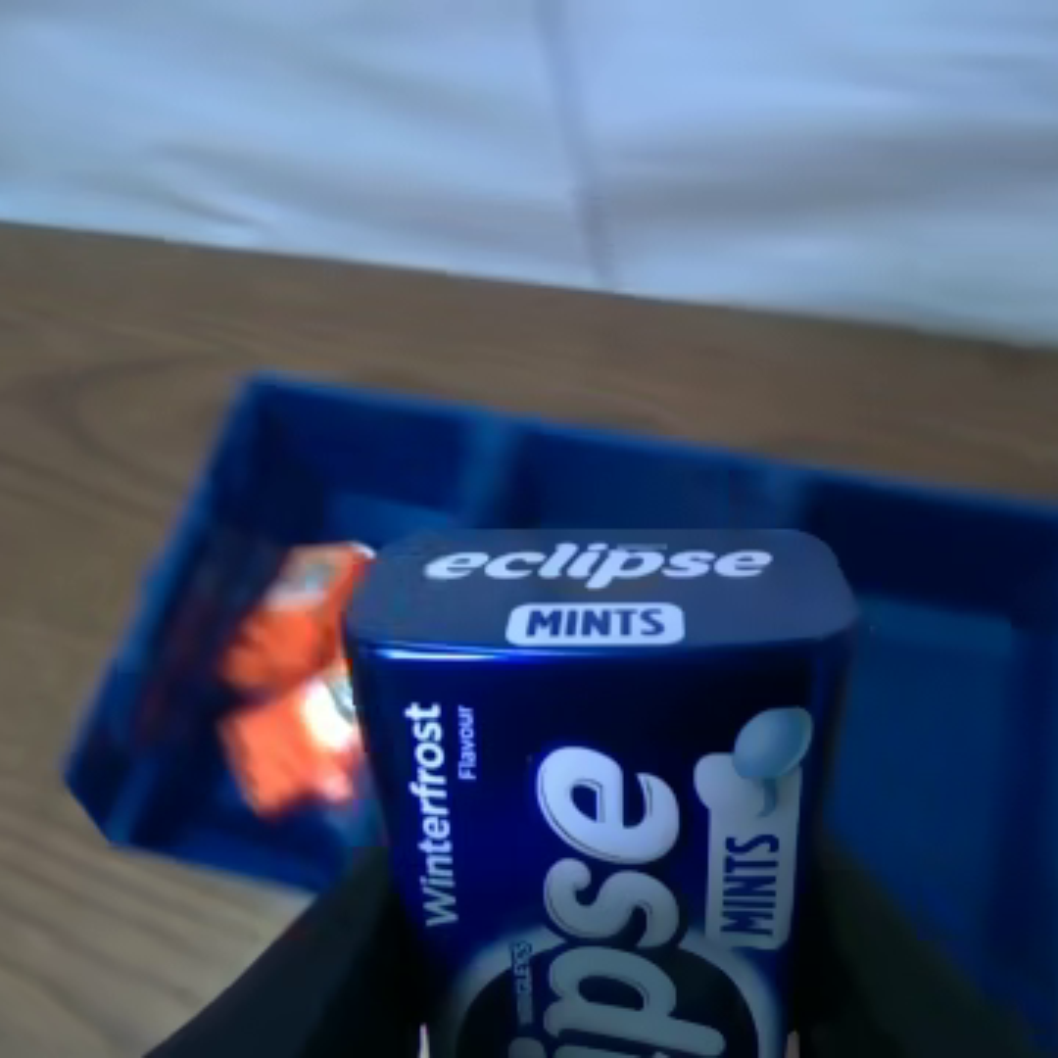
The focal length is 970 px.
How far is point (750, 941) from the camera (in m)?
0.070
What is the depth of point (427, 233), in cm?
44.9
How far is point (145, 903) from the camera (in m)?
0.355
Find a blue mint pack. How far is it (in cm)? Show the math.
Position in the image: (598, 671)
Opposite edges: (377, 793), (818, 793)
Span in the image = 818 - 377 = 441 px
Actual span ≈ 3.1 cm
Depth = focal length * actual span / span in the image = 970 * 3.1 / 441 = 6.8 cm
